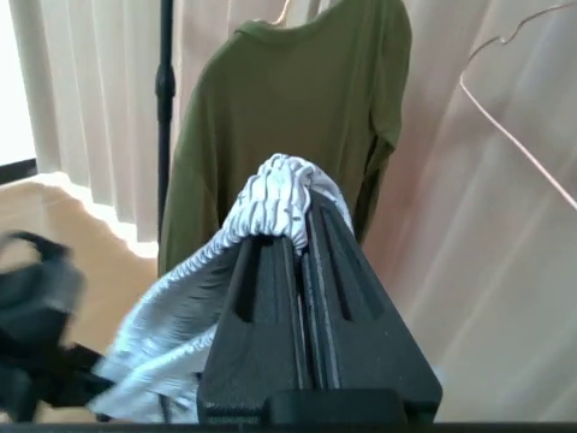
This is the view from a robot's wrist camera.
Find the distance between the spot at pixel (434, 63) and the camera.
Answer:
56.3 centimeters, roughly.
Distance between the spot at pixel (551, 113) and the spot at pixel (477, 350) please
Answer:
44.2 centimeters or so.
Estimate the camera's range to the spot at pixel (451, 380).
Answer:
80.7 centimeters, roughly.
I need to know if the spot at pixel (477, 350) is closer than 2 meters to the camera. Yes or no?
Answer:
Yes
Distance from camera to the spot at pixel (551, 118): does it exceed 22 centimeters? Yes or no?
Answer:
Yes
